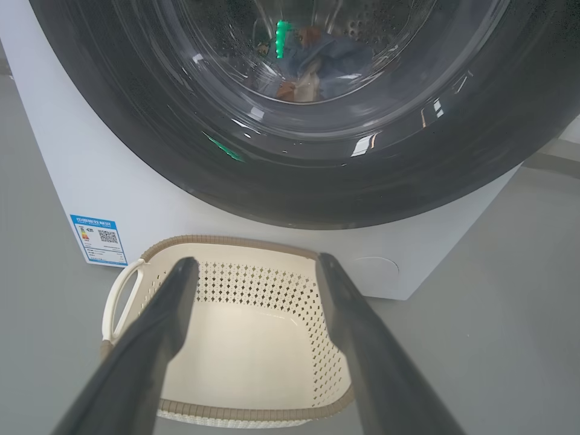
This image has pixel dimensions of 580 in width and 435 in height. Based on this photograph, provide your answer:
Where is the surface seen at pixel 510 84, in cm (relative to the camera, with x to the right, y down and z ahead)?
(19.1, -11.5, 26.0)

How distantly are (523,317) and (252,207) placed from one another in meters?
0.62

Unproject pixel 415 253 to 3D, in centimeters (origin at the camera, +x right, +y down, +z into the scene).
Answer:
(19.0, 5.5, 46.5)

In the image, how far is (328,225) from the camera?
1.174 feet

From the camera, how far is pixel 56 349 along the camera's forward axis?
37.4cm

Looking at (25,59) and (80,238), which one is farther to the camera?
(80,238)

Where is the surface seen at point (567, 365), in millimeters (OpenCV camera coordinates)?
(507, 270, 553)

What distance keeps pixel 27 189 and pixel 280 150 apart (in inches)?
23.21

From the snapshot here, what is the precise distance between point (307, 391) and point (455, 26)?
46.3cm

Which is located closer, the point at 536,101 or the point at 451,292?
the point at 536,101

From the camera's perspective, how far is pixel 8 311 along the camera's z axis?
389 millimetres

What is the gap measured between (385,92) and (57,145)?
381 millimetres

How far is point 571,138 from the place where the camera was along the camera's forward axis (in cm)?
137.4

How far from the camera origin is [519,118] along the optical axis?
27.2 centimetres

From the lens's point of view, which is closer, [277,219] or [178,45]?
[178,45]

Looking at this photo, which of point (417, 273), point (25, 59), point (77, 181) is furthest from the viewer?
point (417, 273)

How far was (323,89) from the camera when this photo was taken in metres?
0.41

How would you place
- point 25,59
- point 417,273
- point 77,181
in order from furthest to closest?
1. point 417,273
2. point 77,181
3. point 25,59

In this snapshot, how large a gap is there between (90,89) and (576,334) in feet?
3.00

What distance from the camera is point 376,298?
56.4 centimetres

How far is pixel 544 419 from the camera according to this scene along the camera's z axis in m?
0.46

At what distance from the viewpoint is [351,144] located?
31.9cm

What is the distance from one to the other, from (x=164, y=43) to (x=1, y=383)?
1.491ft
